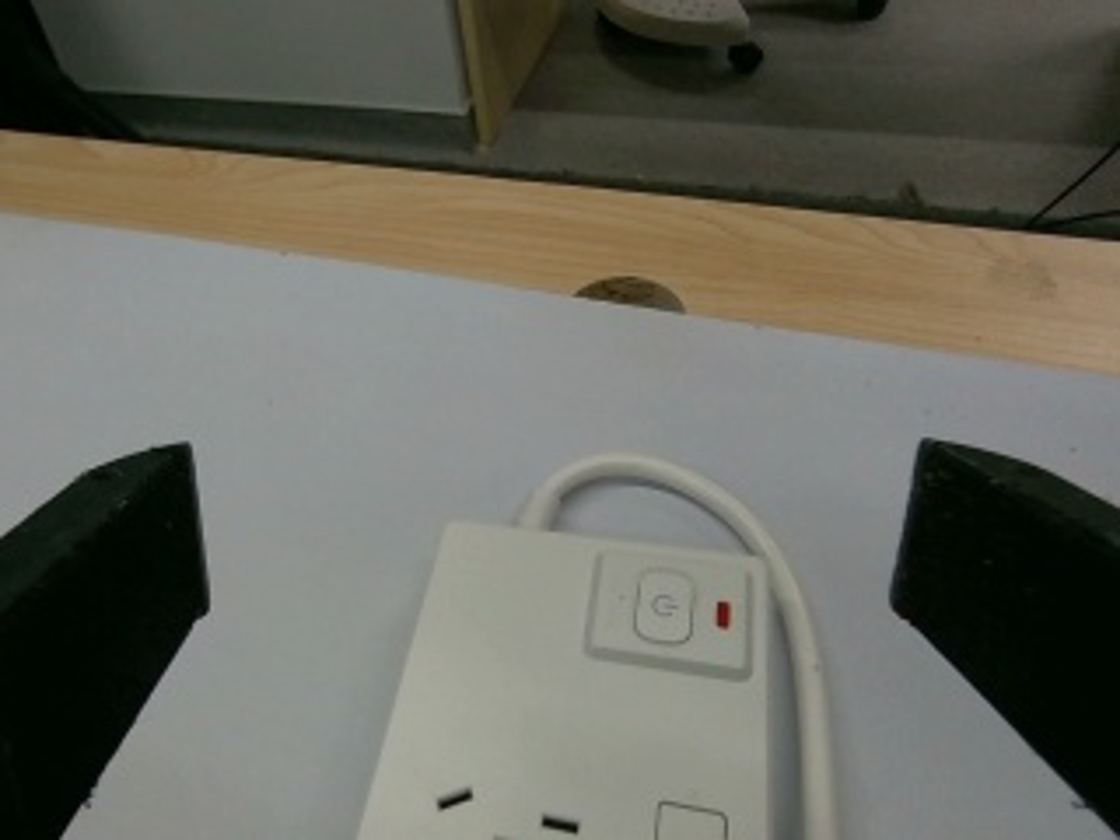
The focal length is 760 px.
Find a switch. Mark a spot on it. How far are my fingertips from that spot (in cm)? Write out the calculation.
Where the fingertips would meet: at (541, 463), depth: about 11.2 cm
Switch: at (666, 589), depth: about 18.7 cm
Forward = object depth - fingertip depth = 18.7 - 11.2 = 7.5 cm
Right of the fingertips: about 3.7 cm
Down from the fingertips: about 3.5 cm
Straight-line distance = sqrt(forward^2 + right^2 + down^2) = sqrt(7.5^2 + 3.7^2 + 3.5^2) = 9.1 cm
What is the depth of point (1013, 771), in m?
0.176
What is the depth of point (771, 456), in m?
0.239
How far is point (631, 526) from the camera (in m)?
0.230
